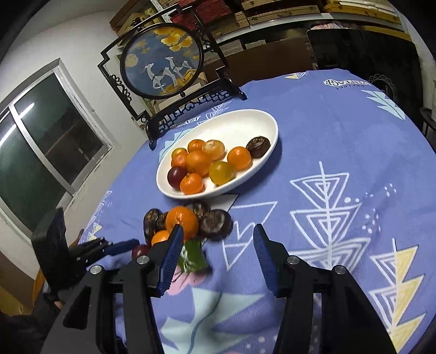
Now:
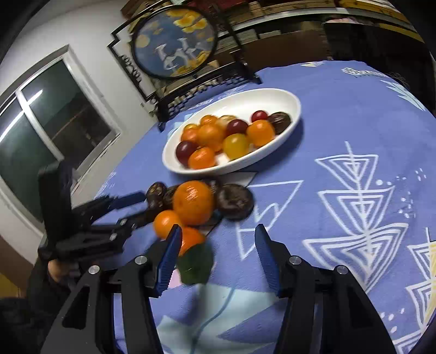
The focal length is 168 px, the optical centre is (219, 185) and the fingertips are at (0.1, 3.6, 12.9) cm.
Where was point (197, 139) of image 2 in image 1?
[186, 165]
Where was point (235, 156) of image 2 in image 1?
[220, 182]
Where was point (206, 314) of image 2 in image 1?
[200, 315]
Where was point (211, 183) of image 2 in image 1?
[199, 206]
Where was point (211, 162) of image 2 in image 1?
[199, 186]
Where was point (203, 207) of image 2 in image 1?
[190, 229]
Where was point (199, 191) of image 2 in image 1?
[187, 216]
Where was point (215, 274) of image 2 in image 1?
[205, 282]
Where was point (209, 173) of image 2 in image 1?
[197, 197]
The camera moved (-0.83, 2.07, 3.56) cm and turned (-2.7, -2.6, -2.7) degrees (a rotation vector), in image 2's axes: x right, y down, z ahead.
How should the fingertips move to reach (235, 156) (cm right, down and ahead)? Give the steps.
Match in image 1: (220, 182)
Lens distortion: small
Corrected for the turn = (220, 182) rotated by (2.7, 2.6, 2.7) degrees = (228, 174)
Disparity in y = 174 − 156 = 18 px
Pixels from centre = 174 − 185 = -11 px
Depth = (focal length × move down − pixels from centre × move ahead) ÷ disparity = (168 × 2.07 − (-11) × 3.56) ÷ 18 = (347.76 − (-39.16)) ÷ 18 = 386.92 ÷ 18 = 21.5 cm
Right of the camera = (x − centre x) × depth ÷ focal length = (235 − 219) × 21.5 ÷ 168 = 2.0 cm
Down from the camera = (y − centre y) × depth ÷ focal length = (156 − 185) × 21.5 ÷ 168 = -3.7 cm
Offset = (right, down, depth) − fingertips = (2.0, -3.7, 21.5) − (0.1, 3.6, 12.9) = (1.9, -7.3, 8.6) cm
Between the fingers? no
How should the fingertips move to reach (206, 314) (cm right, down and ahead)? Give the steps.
Match in image 1: (200, 315)
Lens distortion: too large to triangulate
Estimated depth ≈ 11.2 cm
Right of the camera ≈ -1.1 cm
Down from the camera ≈ 11.1 cm
Offset = (right, down, depth) − fingertips = (-1.1, 11.1, 11.2) − (0.1, 3.6, 12.9) = (-1.2, 7.5, -1.7) cm
Between the fingers? no
